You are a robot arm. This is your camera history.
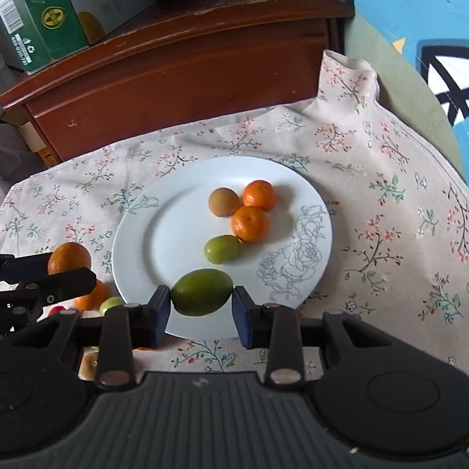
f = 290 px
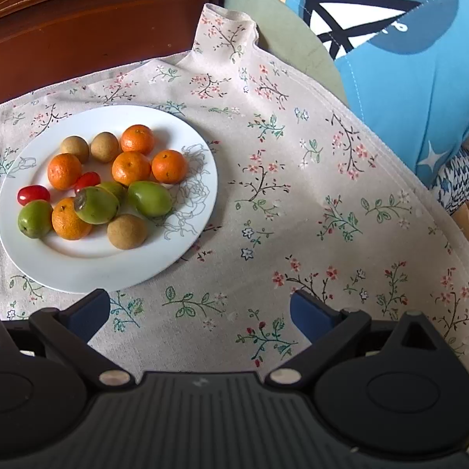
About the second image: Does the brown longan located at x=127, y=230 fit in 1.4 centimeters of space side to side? No.
